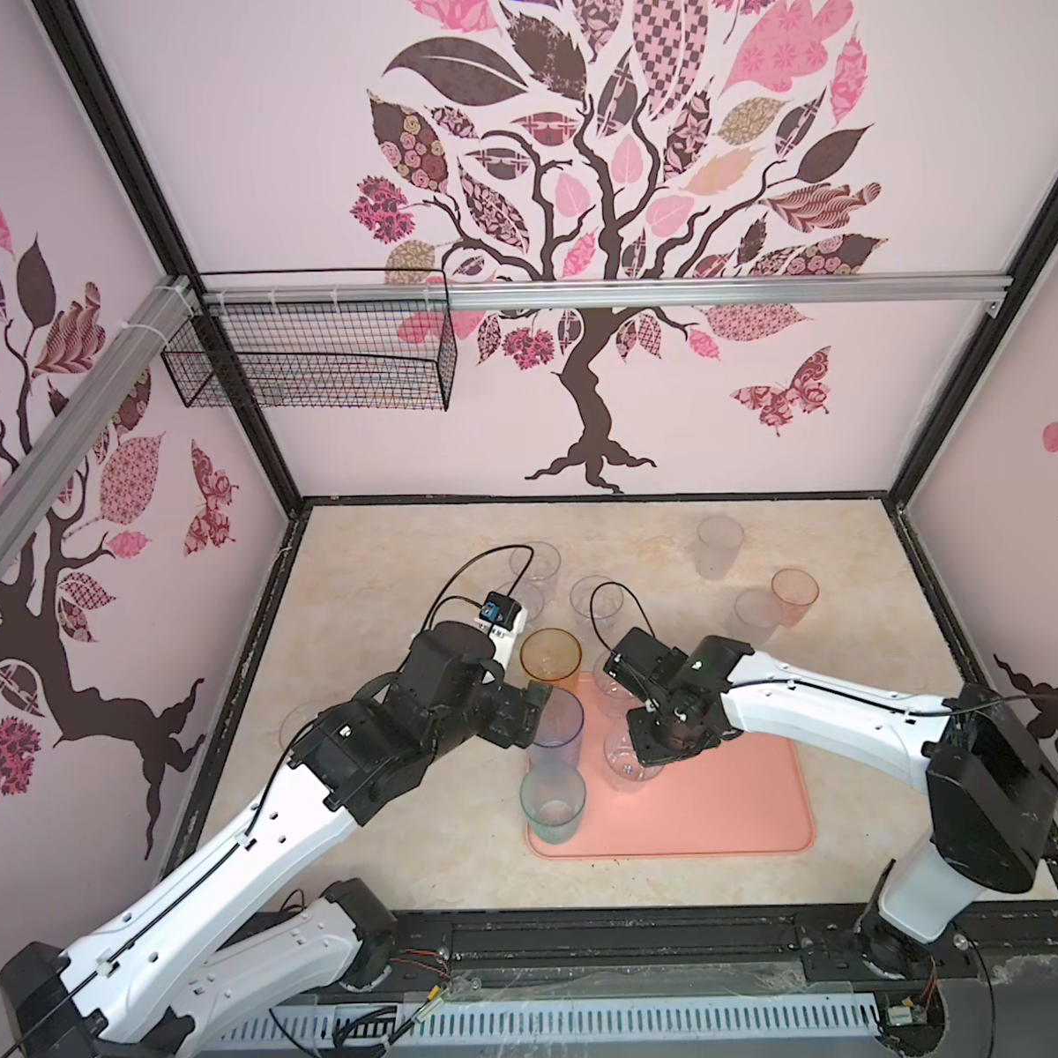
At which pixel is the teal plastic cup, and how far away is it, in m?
(552, 798), 0.857 m
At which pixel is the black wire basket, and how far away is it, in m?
(255, 340), 0.962 m
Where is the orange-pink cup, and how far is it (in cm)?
(789, 585), 101.5 cm
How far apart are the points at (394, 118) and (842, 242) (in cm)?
62.3
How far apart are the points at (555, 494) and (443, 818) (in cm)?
63.0
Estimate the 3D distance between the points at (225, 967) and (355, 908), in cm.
15.2
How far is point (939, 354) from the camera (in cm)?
108.4
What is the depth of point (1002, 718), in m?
0.470
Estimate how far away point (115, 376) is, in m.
0.742
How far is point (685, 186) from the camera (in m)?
0.850
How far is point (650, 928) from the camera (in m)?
0.785
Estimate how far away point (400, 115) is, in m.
0.776
